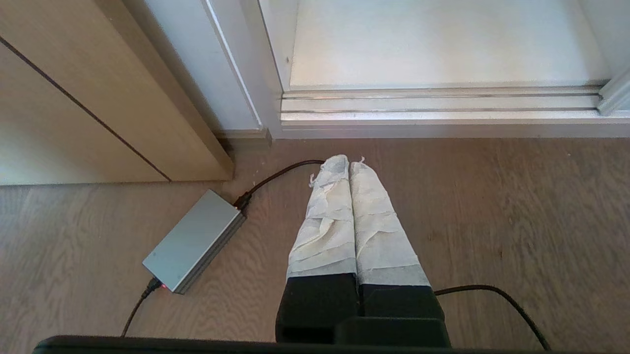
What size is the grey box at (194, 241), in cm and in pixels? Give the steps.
Real size ≈ 20.5 cm
Edge pixels: (160, 280), (229, 204)
Size in the image = √((229 − 160)² + (280 − 204)²) = 103 px
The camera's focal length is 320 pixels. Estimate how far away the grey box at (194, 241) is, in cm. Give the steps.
Depth = focal length × real size ÷ size in the image = 320 × 20.5 ÷ 103 = 63.7 cm
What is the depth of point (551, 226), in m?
0.694
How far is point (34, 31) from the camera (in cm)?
37.9
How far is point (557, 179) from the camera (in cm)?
73.8
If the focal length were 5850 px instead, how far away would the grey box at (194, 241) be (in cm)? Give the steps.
Depth = focal length × real size ÷ size in the image = 5850 × 20.5 ÷ 103 = 1164.3 cm
